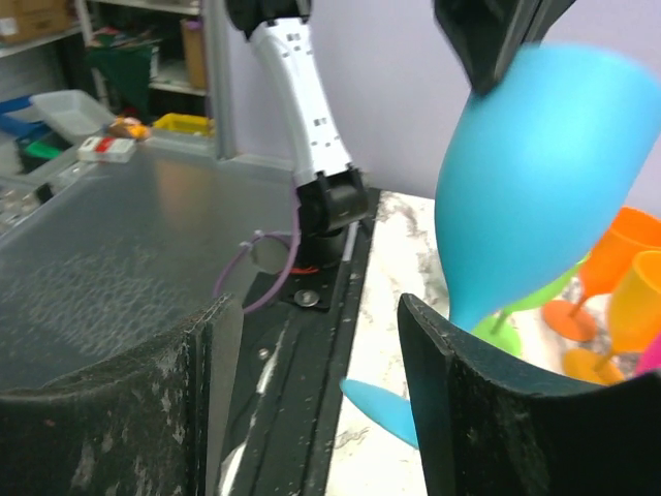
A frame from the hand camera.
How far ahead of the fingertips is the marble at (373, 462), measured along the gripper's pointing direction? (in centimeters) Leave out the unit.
1.4
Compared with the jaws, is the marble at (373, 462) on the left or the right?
right
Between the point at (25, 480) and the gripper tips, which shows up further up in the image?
the gripper tips
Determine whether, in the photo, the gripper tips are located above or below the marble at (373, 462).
above
